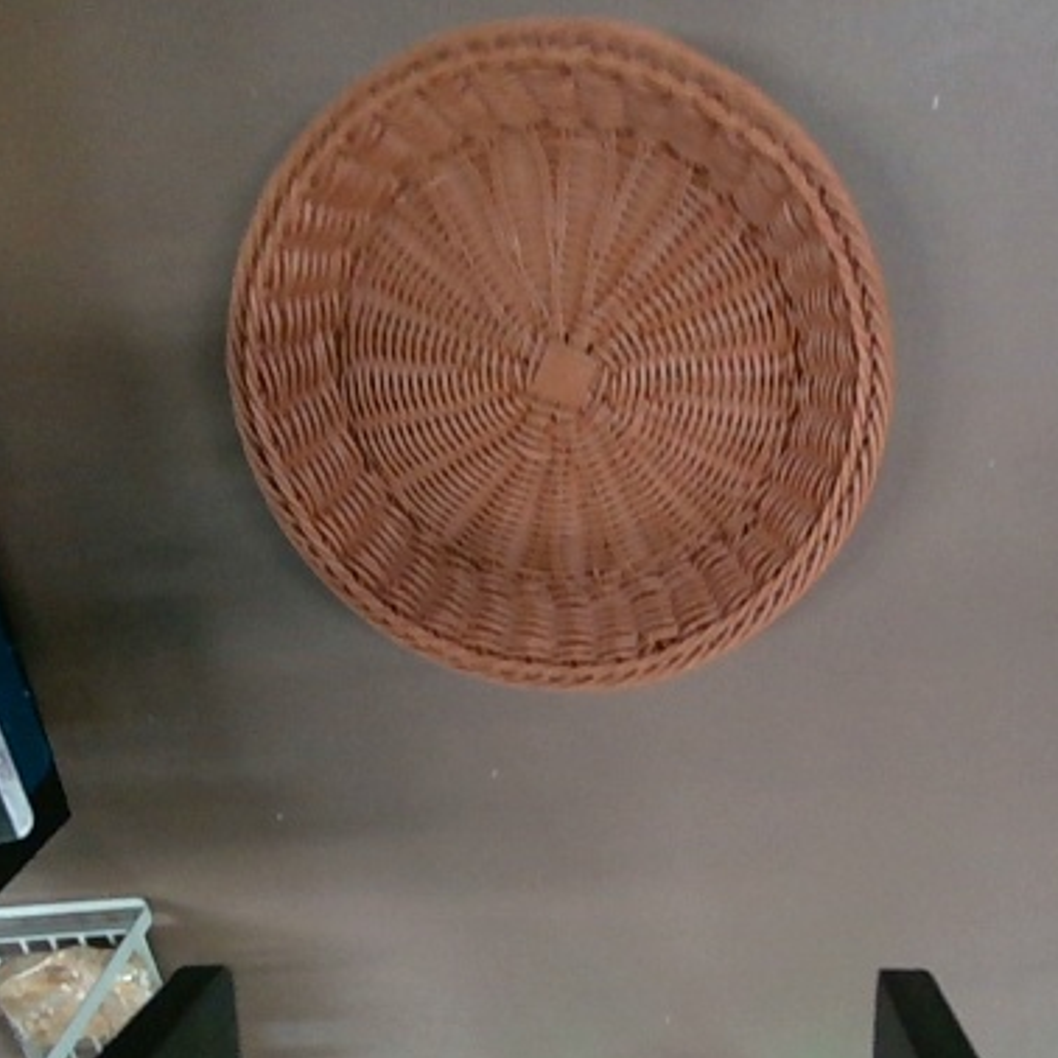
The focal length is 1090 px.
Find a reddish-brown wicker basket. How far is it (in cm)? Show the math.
Pixel: (561, 356)
Endpoints: (559, 20), (559, 684)
Span in the image = 684 - 20 = 664 px
Physical span: about 28.8 cm
Depth = focal length * physical span / span in the image = 1090 * 28.8 / 664 = 47.3 cm
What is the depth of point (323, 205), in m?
0.47
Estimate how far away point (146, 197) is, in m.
0.50
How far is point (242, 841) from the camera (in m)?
0.66
